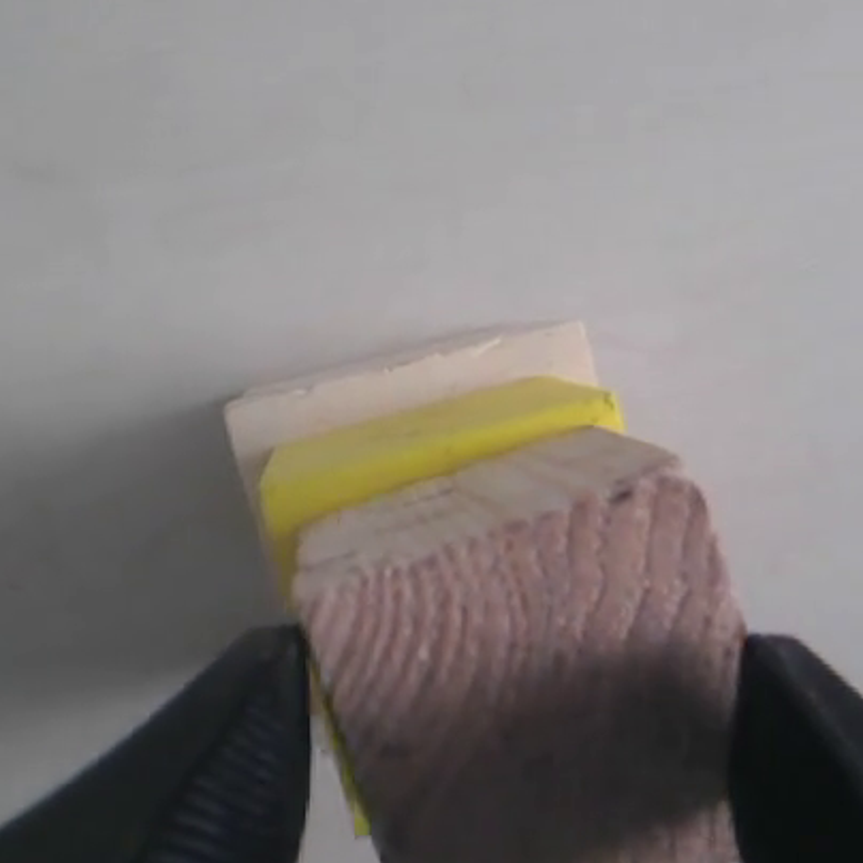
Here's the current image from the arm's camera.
Input: Lining up with the brownish grained cube near <522, 620> — what's the left/right and up/down move for the gripper?
Output: left: 0.2 cm and up: 1.0 cm
